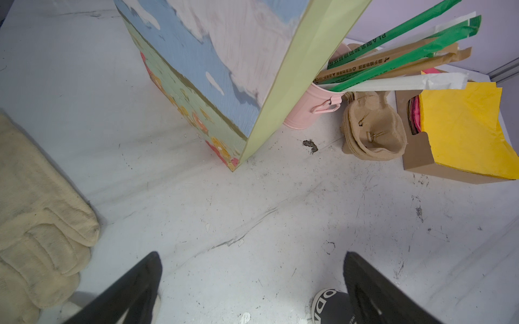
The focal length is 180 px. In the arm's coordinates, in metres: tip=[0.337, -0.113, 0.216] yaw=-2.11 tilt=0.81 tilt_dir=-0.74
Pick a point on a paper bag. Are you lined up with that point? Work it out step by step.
Paper bag: at (224, 70)
Where the gripper would land if lowered straight down: (226, 238)
Gap right in the image ≈ -0.020 m
Gap up in the image ≈ 0.109 m
Image right, in the arm's axes = (cos(yaw), sin(yaw)) = (cos(-2.11), sin(-2.11)) = (-0.513, -0.858)
Image up, in the arm's axes = (-sin(yaw), cos(yaw)) = (0.858, -0.513)
Move = gap right × image right + gap up × image up = -0.020 × (-0.513, -0.858) + 0.109 × (0.858, -0.513) = (0.104, -0.039) m
New position = tip + move = (0.337, -0.113) + (0.104, -0.039) = (0.441, -0.152) m
Length of the move = √(0.104² + (-0.039)²) = 0.111 m
Lined up (within 0.02 m)? 0.111 ≥ 0.02, so no
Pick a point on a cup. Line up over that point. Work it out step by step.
Cup: at (331, 307)
Where the gripper would land if lowered straight down: (226, 238)
Gap right in the image ≈ 0.140 m
Gap up in the image ≈ -0.080 m
Image right, in the arm's axes = (cos(yaw), sin(yaw)) = (cos(-2.11), sin(-2.11)) = (-0.513, -0.858)
Image up, in the arm's axes = (-sin(yaw), cos(yaw)) = (0.858, -0.513)
Move = gap right × image right + gap up × image up = 0.140 × (-0.513, -0.858) + (-0.080) × (0.858, -0.513) = (-0.140, -0.079) m
New position = tip + move = (0.337, -0.113) + (-0.140, -0.079) = (0.197, -0.192) m
Length of the move = √((-0.140)² + (-0.079)²) = 0.161 m
Lined up to begin with (within 0.02 m)? 0.161 ≥ 0.02, so no
